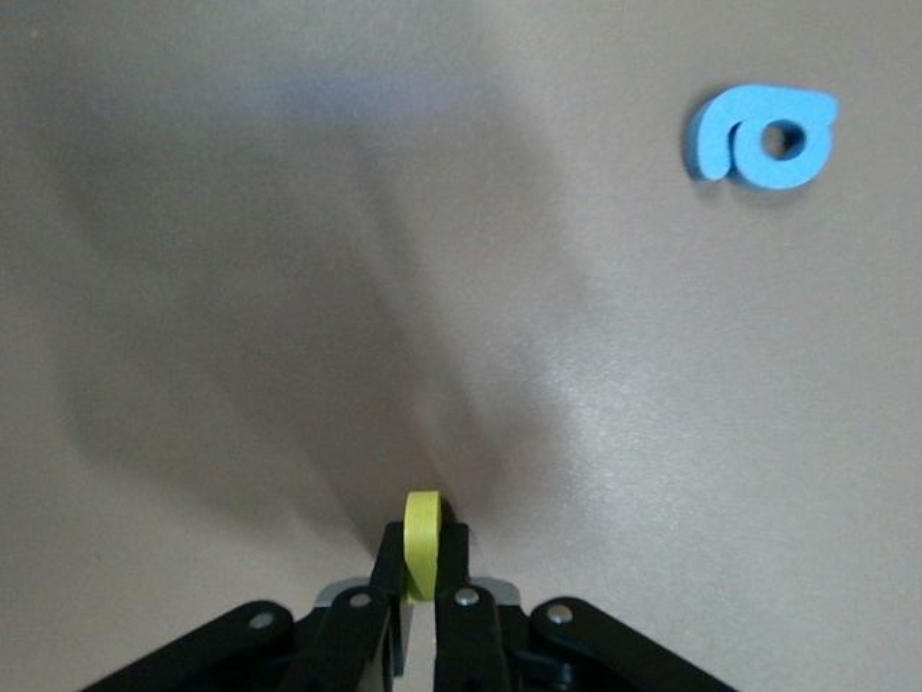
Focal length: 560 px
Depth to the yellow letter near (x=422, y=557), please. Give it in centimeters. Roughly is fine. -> 14 cm
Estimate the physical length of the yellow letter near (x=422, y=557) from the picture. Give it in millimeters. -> 29 mm
